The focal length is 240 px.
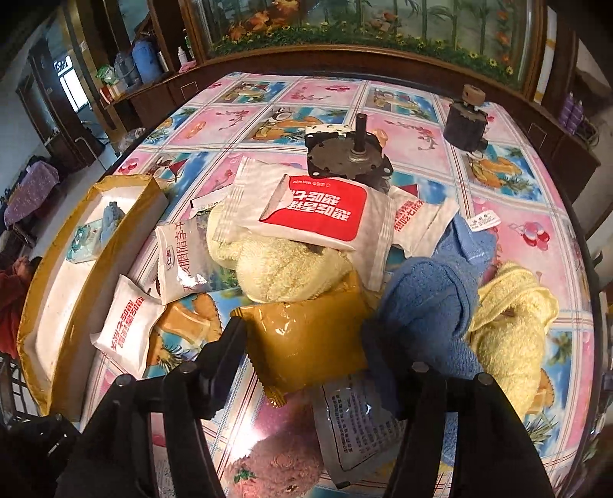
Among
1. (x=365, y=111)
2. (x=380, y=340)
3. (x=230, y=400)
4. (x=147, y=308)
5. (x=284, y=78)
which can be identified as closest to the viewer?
(x=380, y=340)

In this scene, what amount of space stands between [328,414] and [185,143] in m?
0.398

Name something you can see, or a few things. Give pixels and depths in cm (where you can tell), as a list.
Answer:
- yellow towel (513,337)
- blue towel (428,307): 10.5 cm
- mustard-yellow pouch (306,341): 11.1 cm
- cream towel (282,268): 13.0 cm

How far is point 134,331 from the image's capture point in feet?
0.501

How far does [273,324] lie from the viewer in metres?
0.112

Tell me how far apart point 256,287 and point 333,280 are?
0.139ft

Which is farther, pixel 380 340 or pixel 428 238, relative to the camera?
pixel 428 238

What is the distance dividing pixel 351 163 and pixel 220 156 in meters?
0.198

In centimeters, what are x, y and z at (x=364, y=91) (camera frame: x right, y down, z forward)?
(11.4, -31.8, 35.4)

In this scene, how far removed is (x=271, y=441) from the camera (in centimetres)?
12.0

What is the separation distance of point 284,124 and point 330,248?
25.7 cm

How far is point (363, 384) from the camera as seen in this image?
0.133 metres

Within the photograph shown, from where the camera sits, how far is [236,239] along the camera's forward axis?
0.152m

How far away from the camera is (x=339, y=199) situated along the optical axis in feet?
0.456

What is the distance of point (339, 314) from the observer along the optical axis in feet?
0.382

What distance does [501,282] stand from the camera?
0.124 m

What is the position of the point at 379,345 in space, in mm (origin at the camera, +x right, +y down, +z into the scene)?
(30, 34, 87)

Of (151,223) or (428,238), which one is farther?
(151,223)
